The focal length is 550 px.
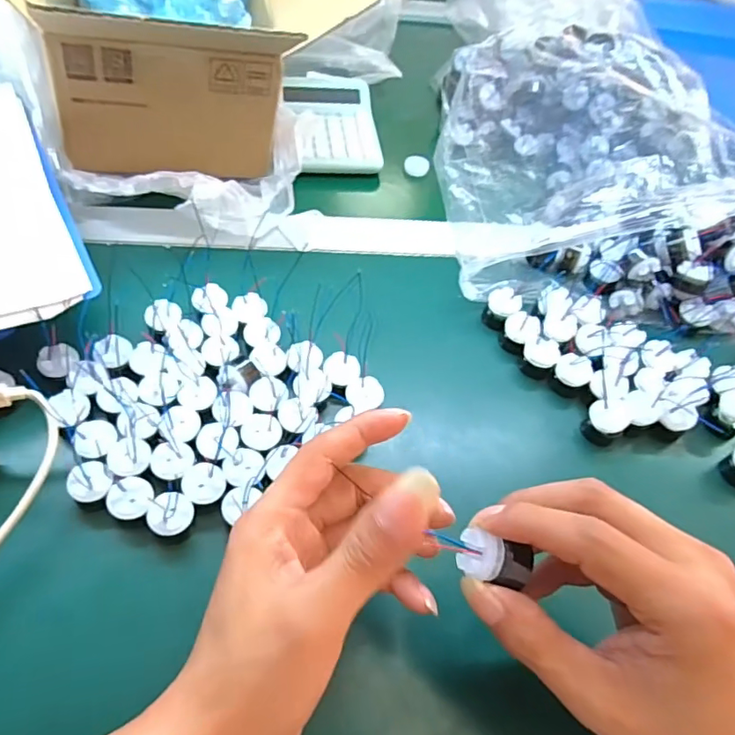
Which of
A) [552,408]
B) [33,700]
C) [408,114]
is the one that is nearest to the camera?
[33,700]

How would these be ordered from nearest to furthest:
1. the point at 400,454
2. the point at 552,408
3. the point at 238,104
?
the point at 400,454 < the point at 552,408 < the point at 238,104

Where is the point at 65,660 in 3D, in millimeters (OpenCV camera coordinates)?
(-135, 131, 230)

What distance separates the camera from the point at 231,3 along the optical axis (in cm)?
38.7

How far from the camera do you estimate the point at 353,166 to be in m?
0.484

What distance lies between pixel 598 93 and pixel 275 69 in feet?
0.947

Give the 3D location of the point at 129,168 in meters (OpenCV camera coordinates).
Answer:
(-0.179, -0.148, 0.416)

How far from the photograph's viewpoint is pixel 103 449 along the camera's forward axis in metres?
0.278

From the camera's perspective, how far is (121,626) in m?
0.243

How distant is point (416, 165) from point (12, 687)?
468 mm

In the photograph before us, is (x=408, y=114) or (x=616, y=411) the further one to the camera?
(x=408, y=114)

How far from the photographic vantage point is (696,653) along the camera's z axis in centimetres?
17.5

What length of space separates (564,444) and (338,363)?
0.473 feet

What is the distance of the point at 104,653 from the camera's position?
0.235 metres

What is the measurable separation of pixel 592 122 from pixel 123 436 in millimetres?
472

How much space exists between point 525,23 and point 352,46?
181mm

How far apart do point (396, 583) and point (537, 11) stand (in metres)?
0.604

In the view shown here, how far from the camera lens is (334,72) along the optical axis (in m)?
0.594

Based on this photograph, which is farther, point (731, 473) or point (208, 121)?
point (208, 121)

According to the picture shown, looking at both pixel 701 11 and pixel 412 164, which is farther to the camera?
pixel 701 11

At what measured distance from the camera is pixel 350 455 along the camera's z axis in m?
0.217

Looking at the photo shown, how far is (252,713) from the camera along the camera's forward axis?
0.534 feet

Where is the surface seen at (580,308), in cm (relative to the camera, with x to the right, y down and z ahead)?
(13.9, -3.7, 37.5)
